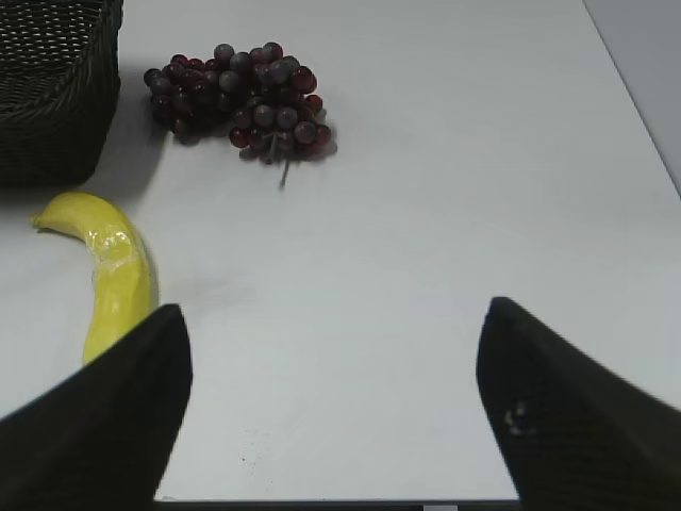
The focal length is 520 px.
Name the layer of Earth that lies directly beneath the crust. The mantle.
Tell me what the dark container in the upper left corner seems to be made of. It seems to be made of a dark woven material, like wicker or plastic made to look like it.
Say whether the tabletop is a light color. Yes, it's whitish.
Tell me the distance from the viewpoint to the surface at (130, 342). Approximately 98 millimetres
What's the depth to the grape located at (243, 102)? Approximately 452 millimetres
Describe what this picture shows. A pale tabletop holds a yellow banana, a bunch of dark red grapes and part of a dark woven basket, with two blurry dark gripper fingers reaching in from the bottom.
